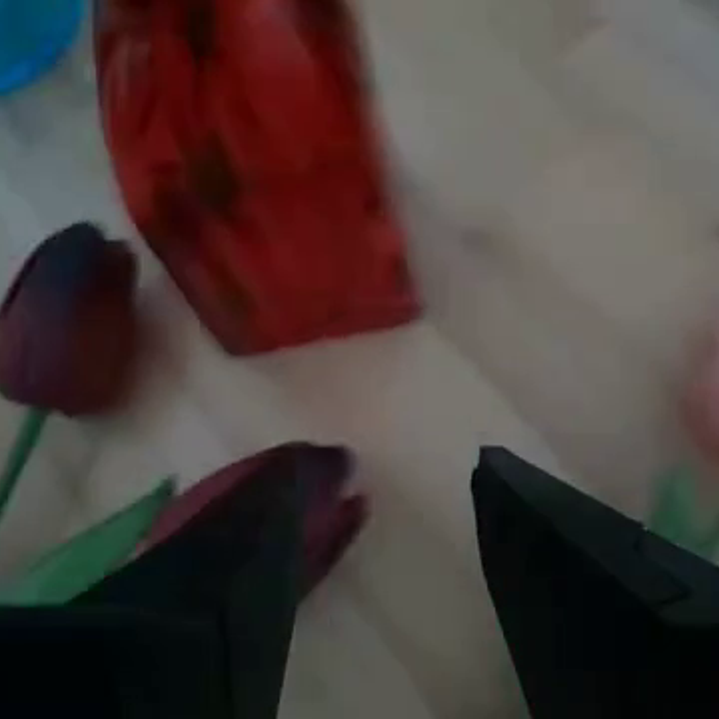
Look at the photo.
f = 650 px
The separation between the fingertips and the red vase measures 55 mm.
